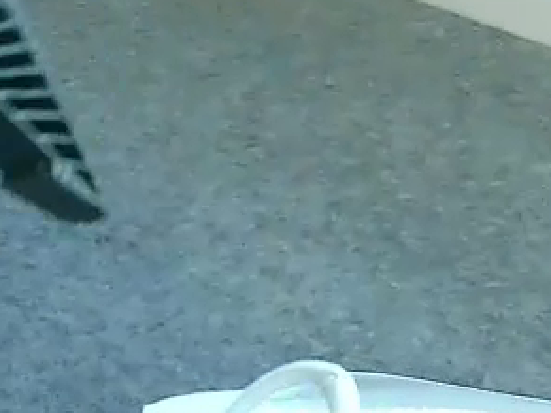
[request] Give me the depth of the spot at (268, 342).
(1) 1.647 meters
(2) 0.168 meters
(3) 0.769 meters
(4) 0.359 meters
[reply] (4) 0.359 meters
[request] distance from camera to the spot at (263, 276)?
(1) 0.266 meters
(2) 0.391 meters
[reply] (2) 0.391 meters
[request] Roughly how far is the spot at (76, 400) from the spot at (268, 342) in the actual scene?
(1) 0.083 meters
(2) 0.038 meters
[reply] (1) 0.083 meters
[request] The spot at (51, 274) is how far from the camera?
(1) 0.191 meters
(2) 0.807 meters
(3) 0.392 meters
[reply] (3) 0.392 meters
